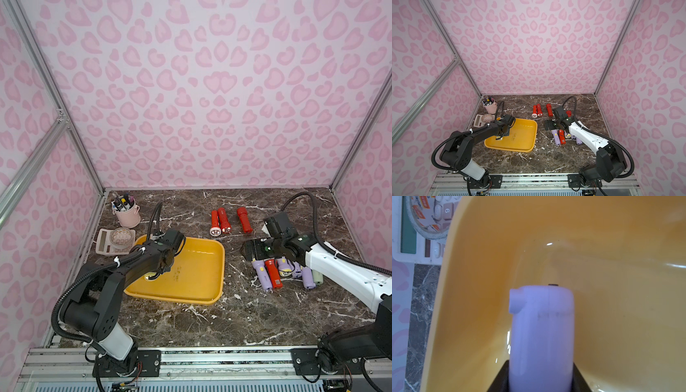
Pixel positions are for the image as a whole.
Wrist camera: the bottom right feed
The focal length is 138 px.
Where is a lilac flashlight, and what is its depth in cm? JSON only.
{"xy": [540, 337], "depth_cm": 6.6}
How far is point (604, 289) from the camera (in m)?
0.112
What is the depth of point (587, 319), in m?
0.117
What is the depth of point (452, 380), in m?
0.114
